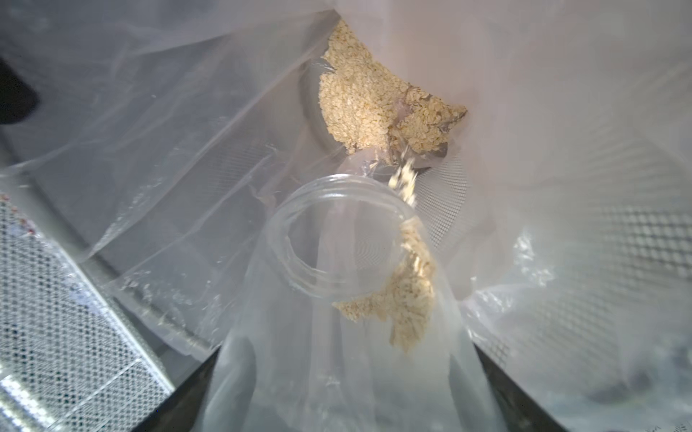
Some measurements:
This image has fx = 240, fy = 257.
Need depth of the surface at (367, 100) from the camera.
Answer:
About 27.5 cm.
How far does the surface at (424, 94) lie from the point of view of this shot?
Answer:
About 26.1 cm.
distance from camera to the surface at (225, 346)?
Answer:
About 9.0 cm.
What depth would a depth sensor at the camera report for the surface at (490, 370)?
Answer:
About 7.4 cm.
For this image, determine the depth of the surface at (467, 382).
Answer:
About 8.2 cm.
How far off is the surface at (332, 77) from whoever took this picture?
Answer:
About 27.5 cm.
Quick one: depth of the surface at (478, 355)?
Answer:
About 8.1 cm.
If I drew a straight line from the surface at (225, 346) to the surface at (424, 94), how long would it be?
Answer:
About 27.2 cm.
